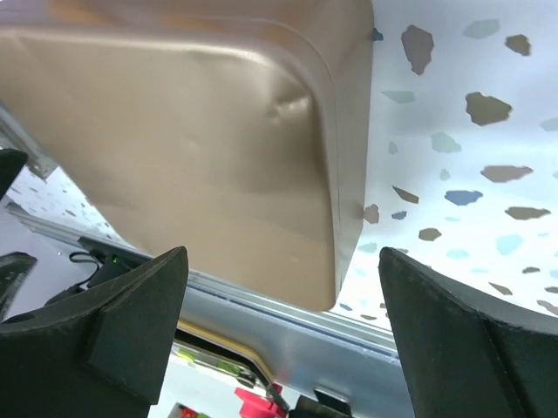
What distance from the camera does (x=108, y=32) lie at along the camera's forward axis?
0.381ft

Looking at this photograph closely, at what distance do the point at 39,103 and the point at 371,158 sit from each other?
0.172 m

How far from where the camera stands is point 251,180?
14.3 cm

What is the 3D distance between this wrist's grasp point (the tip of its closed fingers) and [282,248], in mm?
29

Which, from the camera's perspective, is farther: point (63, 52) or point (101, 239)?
point (101, 239)

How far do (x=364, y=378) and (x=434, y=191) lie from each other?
16.58 inches

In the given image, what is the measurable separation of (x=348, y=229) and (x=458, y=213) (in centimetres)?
7.0

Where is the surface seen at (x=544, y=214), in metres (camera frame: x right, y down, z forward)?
(0.135, 0.000, 0.177)

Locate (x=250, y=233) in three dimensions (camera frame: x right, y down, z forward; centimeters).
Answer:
(-1.8, 1.0, 17.8)

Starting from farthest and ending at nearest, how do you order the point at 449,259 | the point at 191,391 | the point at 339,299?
the point at 191,391 → the point at 339,299 → the point at 449,259

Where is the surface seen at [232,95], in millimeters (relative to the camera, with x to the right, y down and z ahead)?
(-17, -39, 112)

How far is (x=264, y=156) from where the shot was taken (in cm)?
12.8

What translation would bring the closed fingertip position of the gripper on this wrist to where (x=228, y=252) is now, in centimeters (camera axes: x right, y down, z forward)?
(-3.3, 0.5, 5.8)

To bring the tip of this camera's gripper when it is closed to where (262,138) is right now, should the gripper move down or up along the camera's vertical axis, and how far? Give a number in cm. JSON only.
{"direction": "up", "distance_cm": 4.5}

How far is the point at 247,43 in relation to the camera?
99mm

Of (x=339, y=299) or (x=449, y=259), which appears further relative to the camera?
(x=339, y=299)

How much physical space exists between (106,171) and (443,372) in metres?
0.185

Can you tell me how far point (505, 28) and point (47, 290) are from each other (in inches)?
35.04

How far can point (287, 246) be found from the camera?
17.5 centimetres

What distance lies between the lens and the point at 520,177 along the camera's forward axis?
0.166 meters

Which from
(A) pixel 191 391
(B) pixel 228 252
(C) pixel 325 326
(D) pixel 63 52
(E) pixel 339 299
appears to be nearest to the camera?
(D) pixel 63 52

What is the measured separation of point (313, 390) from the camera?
0.754m

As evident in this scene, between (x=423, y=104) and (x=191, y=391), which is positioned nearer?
(x=423, y=104)

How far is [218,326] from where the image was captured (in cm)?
66.7

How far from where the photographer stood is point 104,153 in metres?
0.175

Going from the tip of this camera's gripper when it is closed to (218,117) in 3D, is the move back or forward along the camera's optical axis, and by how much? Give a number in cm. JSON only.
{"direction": "back", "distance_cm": 2.7}

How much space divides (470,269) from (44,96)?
268 mm
